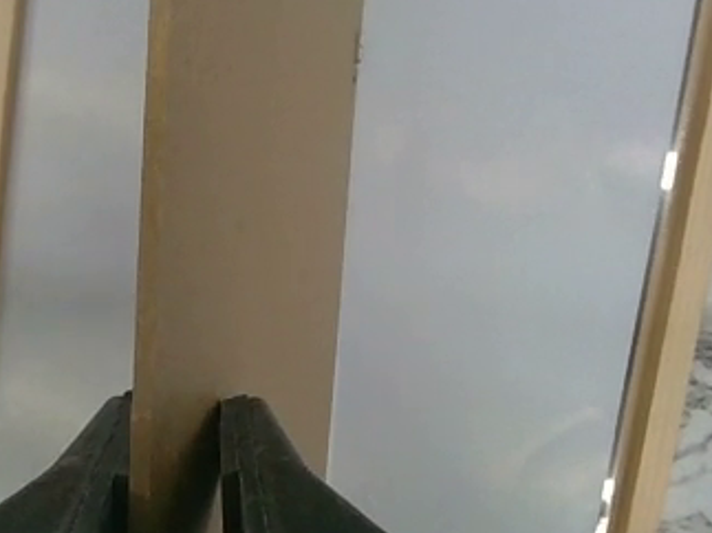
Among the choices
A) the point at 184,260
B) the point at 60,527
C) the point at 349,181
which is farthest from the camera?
the point at 349,181

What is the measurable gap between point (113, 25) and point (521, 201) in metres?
0.21

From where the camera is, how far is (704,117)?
1.372 ft

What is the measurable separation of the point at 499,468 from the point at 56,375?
219 millimetres

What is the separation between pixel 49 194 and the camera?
0.40 metres

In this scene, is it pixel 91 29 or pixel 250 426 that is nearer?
pixel 250 426

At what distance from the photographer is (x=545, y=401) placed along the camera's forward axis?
1.395 feet

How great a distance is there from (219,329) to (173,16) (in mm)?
52

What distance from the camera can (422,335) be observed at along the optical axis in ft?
1.37

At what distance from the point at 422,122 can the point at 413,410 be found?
0.14 m

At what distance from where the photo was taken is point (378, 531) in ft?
0.29

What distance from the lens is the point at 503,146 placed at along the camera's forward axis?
0.41 metres

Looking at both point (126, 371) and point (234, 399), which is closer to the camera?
point (234, 399)

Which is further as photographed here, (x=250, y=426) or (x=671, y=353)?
(x=671, y=353)

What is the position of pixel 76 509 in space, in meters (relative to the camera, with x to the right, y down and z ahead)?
(-0.030, 0.026, 0.089)

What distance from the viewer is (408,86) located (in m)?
0.41

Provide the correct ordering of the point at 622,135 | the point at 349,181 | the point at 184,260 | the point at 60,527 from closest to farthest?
the point at 60,527
the point at 184,260
the point at 349,181
the point at 622,135

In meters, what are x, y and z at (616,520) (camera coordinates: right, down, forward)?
(0.123, 0.123, 0.432)

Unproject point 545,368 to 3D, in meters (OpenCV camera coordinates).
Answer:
(0.088, 0.049, 0.424)

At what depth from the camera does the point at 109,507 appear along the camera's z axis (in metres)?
0.10

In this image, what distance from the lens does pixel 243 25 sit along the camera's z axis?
0.512ft

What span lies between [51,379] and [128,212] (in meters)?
0.09

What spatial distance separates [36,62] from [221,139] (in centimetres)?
29.2
